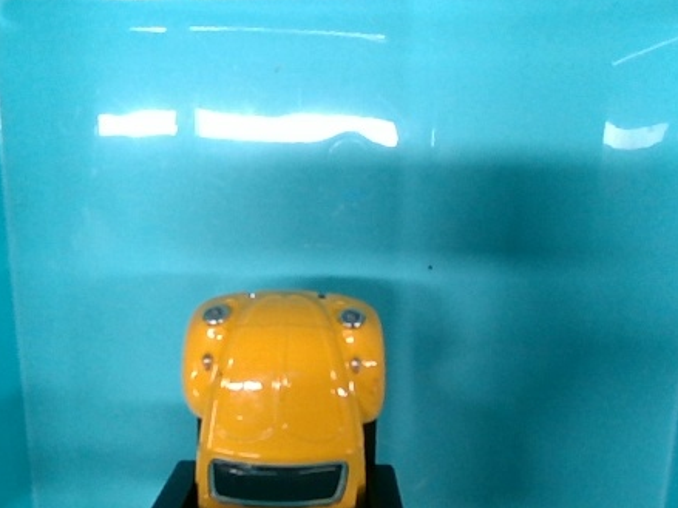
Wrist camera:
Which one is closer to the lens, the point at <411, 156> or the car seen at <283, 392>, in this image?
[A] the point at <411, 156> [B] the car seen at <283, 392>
[B]
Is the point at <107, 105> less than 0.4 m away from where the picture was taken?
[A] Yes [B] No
[A]
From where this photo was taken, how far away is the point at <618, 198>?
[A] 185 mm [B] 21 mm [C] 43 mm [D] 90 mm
[A]
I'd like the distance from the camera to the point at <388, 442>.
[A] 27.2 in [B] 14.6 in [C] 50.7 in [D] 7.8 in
[D]
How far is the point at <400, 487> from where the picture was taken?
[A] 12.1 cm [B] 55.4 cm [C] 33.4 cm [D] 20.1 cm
[D]
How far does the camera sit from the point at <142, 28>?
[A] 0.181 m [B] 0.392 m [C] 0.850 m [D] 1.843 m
[A]
